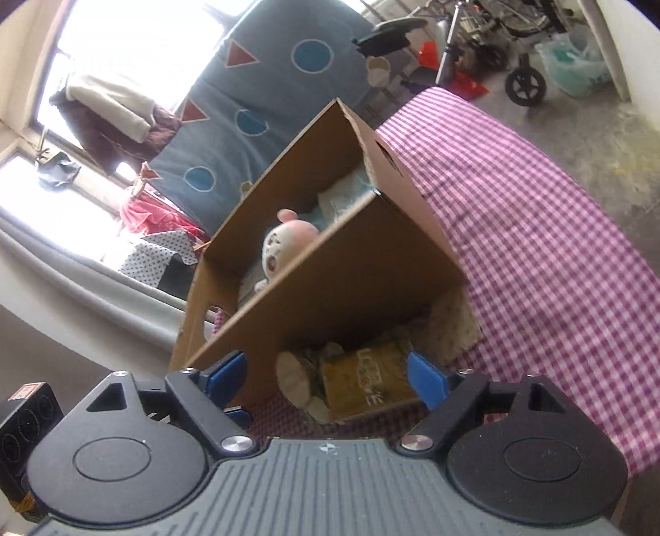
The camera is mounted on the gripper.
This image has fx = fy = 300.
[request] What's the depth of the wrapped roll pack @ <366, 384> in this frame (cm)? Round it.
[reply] 21 centimeters from the camera.
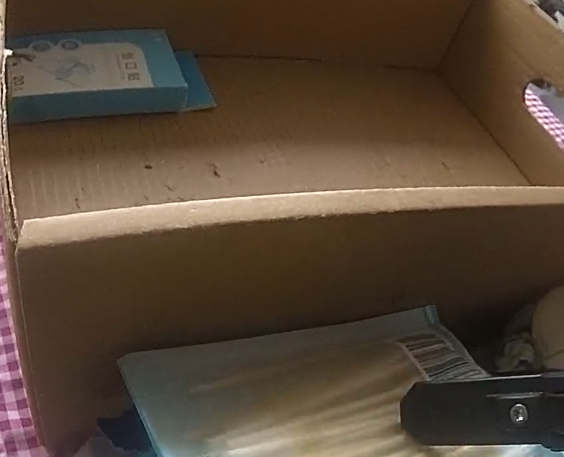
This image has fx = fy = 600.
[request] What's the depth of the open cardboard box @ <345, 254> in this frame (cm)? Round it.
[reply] 18 centimeters from the camera.
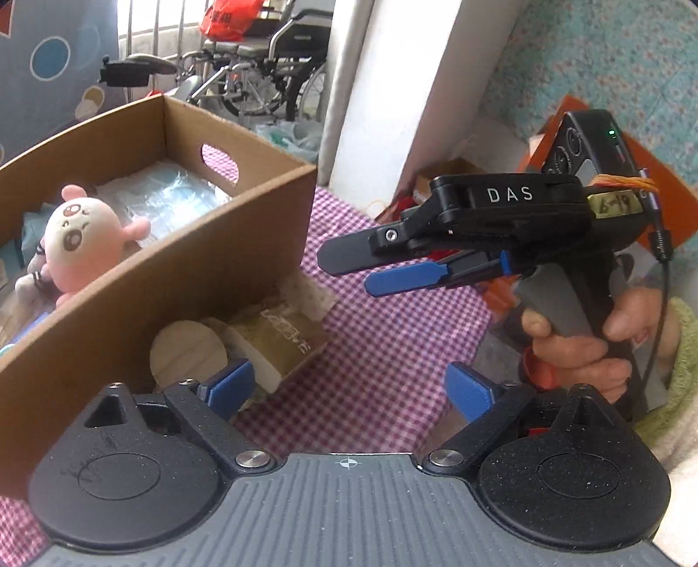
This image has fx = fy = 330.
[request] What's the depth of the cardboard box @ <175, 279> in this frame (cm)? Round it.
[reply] 18 centimeters from the camera.
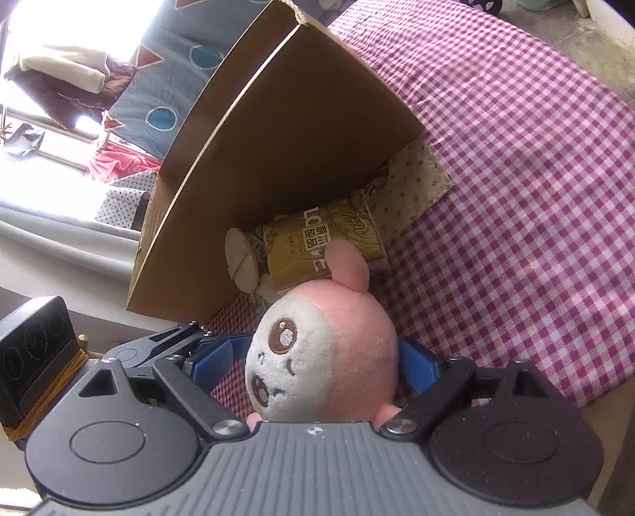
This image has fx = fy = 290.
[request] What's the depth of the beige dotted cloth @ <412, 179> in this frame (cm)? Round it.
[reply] 19 centimeters from the camera.
